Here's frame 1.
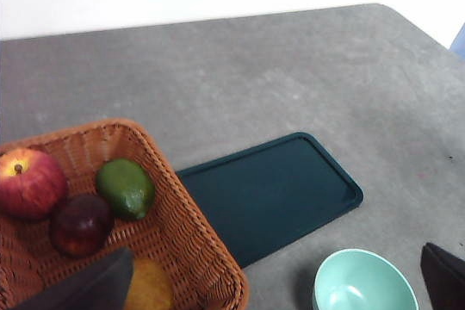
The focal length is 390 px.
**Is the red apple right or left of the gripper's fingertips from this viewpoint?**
Left

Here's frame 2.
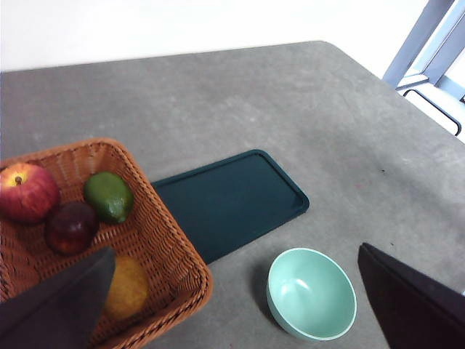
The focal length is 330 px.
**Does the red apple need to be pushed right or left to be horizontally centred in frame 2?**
Right

